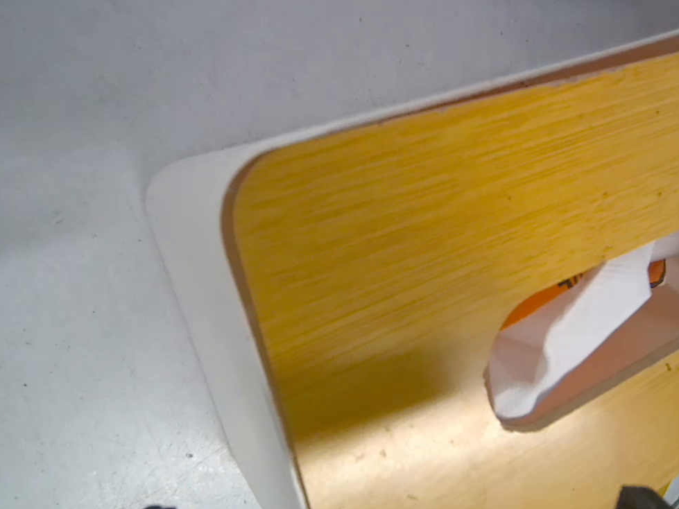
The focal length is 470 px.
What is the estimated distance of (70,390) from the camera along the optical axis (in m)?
0.16

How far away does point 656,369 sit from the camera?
0.13 metres

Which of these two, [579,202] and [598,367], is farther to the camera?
[598,367]

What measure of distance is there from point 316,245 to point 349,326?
1.6 centimetres

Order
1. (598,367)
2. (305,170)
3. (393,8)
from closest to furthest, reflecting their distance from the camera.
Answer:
(305,170) → (598,367) → (393,8)

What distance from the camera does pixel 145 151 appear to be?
15.8cm

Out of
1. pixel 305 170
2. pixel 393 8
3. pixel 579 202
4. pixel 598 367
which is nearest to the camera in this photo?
pixel 305 170

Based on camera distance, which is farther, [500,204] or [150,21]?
[150,21]

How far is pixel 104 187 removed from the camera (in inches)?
6.03

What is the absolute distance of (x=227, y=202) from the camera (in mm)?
79

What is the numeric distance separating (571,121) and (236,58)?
4.56 inches

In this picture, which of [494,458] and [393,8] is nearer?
[494,458]

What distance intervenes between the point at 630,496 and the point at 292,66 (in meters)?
0.16

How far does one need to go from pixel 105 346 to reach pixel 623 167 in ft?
0.53

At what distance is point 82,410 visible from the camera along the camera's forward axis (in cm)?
15.9

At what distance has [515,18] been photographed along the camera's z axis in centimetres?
23.6

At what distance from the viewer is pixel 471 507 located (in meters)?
0.11

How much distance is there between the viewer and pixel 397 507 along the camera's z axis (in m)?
0.10

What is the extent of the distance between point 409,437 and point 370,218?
4.6 centimetres

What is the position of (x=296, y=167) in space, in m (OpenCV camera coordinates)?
(-0.007, -0.014, 0.081)

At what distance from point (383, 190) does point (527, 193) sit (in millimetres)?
36

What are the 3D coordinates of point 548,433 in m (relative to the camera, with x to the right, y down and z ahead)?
(0.054, 0.043, 0.116)

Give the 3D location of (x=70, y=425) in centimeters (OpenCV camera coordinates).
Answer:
(-8.7, 5.2, 15.8)
